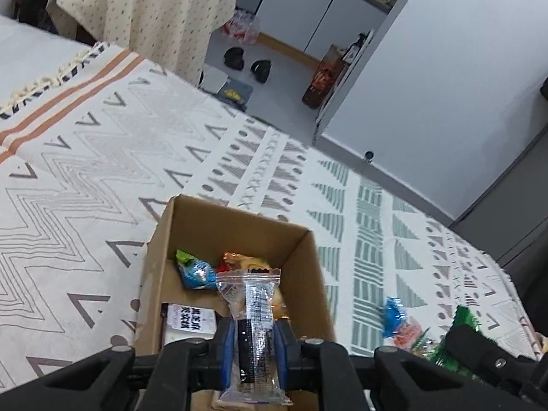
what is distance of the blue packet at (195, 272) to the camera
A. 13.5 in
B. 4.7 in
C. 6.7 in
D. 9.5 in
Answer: A
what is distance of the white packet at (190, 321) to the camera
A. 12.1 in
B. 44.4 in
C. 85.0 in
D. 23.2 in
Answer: A
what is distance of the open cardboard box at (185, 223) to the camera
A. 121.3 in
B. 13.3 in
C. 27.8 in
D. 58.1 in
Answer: B
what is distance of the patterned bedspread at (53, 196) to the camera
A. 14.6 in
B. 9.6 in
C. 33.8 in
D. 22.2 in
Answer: A
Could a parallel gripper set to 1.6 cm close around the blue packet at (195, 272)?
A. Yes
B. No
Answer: B
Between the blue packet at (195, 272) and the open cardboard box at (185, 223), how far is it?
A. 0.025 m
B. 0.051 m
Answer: B
